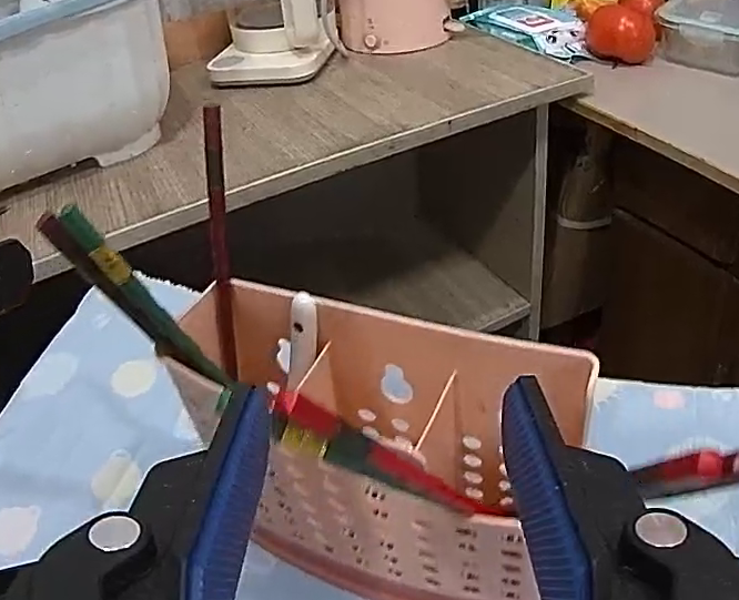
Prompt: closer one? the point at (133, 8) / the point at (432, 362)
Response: the point at (432, 362)

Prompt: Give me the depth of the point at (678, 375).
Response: 950 millimeters

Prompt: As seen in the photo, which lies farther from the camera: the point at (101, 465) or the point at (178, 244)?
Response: the point at (178, 244)

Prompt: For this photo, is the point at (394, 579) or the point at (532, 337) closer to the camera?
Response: the point at (394, 579)

